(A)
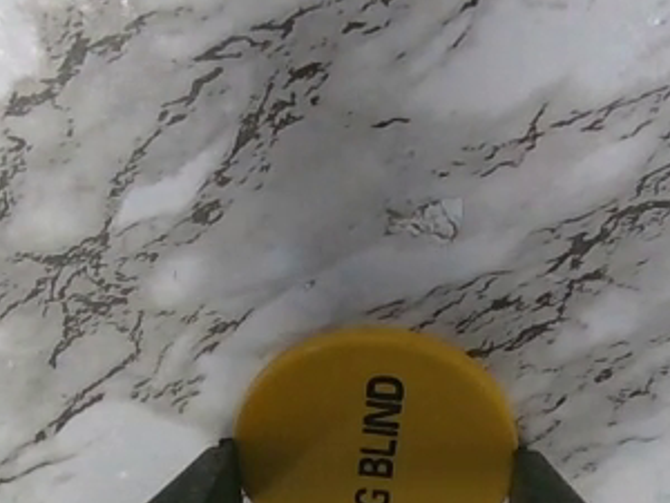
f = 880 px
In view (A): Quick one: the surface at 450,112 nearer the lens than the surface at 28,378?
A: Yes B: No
A
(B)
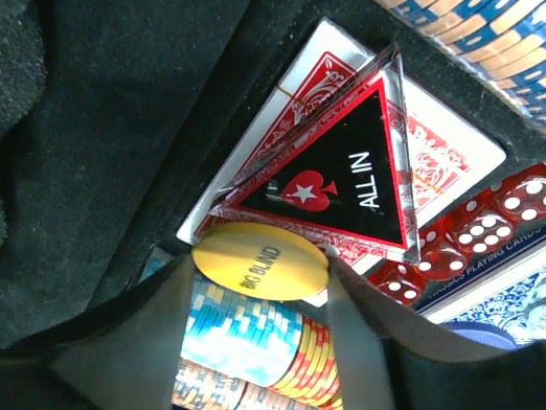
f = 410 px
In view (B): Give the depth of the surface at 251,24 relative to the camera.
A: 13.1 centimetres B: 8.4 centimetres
B
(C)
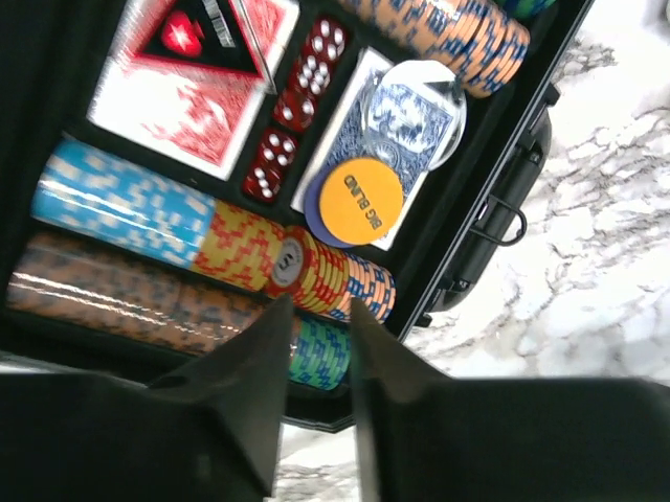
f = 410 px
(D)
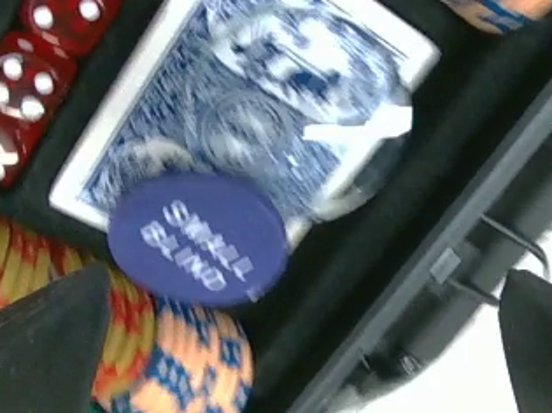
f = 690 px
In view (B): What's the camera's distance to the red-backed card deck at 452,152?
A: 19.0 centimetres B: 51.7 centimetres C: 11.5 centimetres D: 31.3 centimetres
C
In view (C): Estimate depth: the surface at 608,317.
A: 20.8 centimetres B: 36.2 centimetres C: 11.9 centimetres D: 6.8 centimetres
B
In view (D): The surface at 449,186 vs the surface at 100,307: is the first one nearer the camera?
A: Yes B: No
B
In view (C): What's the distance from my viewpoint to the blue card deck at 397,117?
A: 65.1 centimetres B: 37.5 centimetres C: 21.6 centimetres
C
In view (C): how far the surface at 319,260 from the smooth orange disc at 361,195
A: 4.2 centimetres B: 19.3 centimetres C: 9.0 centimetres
A
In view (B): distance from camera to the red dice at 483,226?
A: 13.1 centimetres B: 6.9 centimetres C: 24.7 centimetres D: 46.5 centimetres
A
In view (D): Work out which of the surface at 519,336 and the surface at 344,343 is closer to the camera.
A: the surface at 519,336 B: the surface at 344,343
A
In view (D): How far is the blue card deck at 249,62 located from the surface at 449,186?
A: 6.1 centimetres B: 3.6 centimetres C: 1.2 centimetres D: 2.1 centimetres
A
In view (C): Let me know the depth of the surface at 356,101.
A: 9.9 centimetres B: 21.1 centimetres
B
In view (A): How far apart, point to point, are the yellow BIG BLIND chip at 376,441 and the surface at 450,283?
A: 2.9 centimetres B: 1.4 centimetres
A
